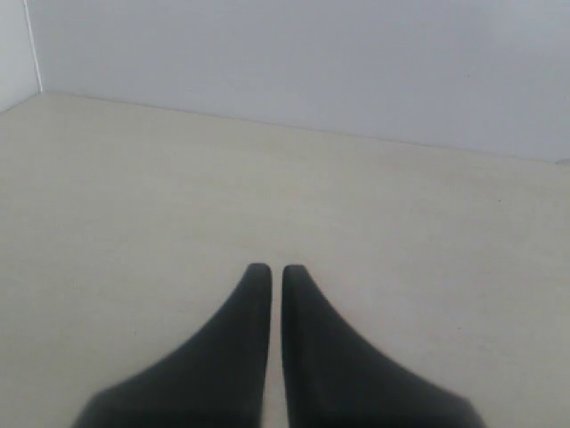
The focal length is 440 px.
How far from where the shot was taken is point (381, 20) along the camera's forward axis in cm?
57.8

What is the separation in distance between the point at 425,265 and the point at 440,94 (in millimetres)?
297

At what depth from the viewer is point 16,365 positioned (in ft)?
0.991

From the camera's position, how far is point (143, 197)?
48.8 cm

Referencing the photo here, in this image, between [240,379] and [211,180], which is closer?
[240,379]

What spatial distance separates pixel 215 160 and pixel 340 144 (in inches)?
7.54

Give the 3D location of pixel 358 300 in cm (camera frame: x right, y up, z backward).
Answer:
(6.5, -9.2, -38.3)

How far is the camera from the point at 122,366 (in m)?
0.308

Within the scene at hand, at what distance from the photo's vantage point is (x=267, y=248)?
1.416ft

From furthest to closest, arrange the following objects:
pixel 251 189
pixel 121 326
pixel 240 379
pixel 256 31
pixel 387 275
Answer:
pixel 256 31
pixel 251 189
pixel 387 275
pixel 121 326
pixel 240 379

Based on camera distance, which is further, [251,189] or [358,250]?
[251,189]

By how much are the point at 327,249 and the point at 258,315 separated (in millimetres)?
356

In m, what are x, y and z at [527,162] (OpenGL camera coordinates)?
(0.361, 0.046, -0.654)

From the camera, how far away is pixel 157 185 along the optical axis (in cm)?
51.3

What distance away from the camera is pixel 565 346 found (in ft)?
1.182

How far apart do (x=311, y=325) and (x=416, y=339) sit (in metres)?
0.301

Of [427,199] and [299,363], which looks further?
[427,199]

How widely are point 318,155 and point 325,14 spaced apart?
7.31 inches

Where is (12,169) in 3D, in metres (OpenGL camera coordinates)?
(-0.312, 0.028, -0.511)

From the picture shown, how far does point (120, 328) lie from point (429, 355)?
9.35 inches

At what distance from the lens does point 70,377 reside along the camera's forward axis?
29.8cm

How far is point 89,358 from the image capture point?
0.312m

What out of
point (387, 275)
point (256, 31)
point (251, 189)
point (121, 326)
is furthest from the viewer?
point (256, 31)
